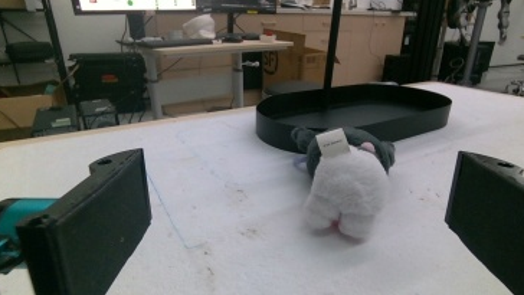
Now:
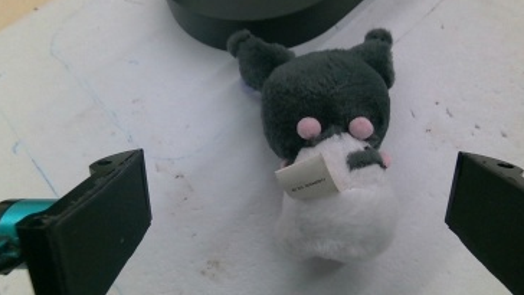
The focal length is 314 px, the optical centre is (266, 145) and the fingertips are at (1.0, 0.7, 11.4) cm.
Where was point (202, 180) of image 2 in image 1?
[255, 194]
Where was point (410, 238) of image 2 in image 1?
[406, 243]
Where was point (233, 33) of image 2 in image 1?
[296, 128]
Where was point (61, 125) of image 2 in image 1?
[169, 161]
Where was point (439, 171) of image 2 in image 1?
[429, 216]
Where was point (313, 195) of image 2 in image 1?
[334, 151]
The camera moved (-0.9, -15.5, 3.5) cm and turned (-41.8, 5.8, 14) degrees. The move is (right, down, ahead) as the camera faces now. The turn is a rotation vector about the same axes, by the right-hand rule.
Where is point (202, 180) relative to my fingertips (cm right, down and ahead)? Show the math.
In image 1: (255, 194)
Lens distortion: small
With the camera's turn undone = (255, 194) rotated by (41.8, -5.8, -14) degrees = (199, -50)
Disparity in y = -50 - 180 = -230 px
Pixels from centre = -50 - 145 = -195 px
Depth = (focal length * move down - pixels from centre * move ahead) / disparity = (314 * (-15.5) - (-195) * 3.5) / (-230) = (-4867 - (-682.5)) / (-230) = -4184.5 / (-230) = 18.2 cm
Right of the camera = (x - centre x) * depth / focal length = (202 - 266) * 18.2 / 314 = -3.7 cm
Down from the camera = (y - centre y) * depth / focal length = (180 - 145) * 18.2 / 314 = 2.0 cm
From the fingertips = (right, down, depth) - fingertips = (-3.7, 2.0, 18.2) - (1.0, 0.7, 11.4) = (-4.7, 1.3, 6.8) cm
Would the fingertips close on that exact spot? no
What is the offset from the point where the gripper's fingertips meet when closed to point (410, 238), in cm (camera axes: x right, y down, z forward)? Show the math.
In image 1: (406, 243)
Lens distortion: small
With the camera's turn undone = (406, 243) rotated by (41.8, -5.8, -14) degrees = (369, -32)
Disparity in y = -32 - 238 = -270 px
Pixels from centre = -32 - 145 = -177 px
Depth = (focal length * move down - pixels from centre * move ahead) / disparity = (314 * (-15.5) - (-177) * 3.5) / (-270) = (-4867 - (-619.5)) / (-270) = -4247.5 / (-270) = 15.7 cm
Right of the camera = (x - centre x) * depth / focal length = (410 - 266) * 15.7 / 314 = 7.2 cm
Down from the camera = (y - centre y) * depth / focal length = (238 - 145) * 15.7 / 314 = 4.6 cm
From the fingertips = (right, down, depth) - fingertips = (7.2, 4.6, 15.7) - (1.0, 0.7, 11.4) = (6.2, 3.9, 4.3) cm
Would the fingertips close on that exact spot? no
